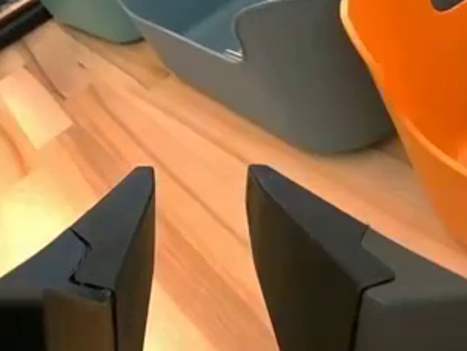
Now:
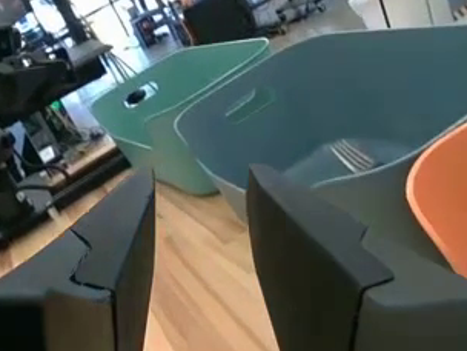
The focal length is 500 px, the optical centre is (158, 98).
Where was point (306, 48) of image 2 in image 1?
out of view
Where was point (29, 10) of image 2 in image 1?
out of view
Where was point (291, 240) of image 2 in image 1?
on the gripper
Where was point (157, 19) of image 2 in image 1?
out of view
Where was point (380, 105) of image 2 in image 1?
out of view
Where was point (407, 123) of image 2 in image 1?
out of view
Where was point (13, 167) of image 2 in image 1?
out of view
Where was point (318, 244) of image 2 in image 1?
on the gripper
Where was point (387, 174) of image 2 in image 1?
out of view
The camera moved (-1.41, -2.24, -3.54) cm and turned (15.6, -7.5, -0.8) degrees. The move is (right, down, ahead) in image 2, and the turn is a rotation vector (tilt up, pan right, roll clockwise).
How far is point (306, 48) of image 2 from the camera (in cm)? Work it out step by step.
Same point in image 1: out of view, so can't triangulate
Depth by eye ≈ 51.0 cm
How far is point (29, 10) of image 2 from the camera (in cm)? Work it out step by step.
Same point in image 1: out of view, so can't triangulate
Depth by eye ≈ 109.4 cm
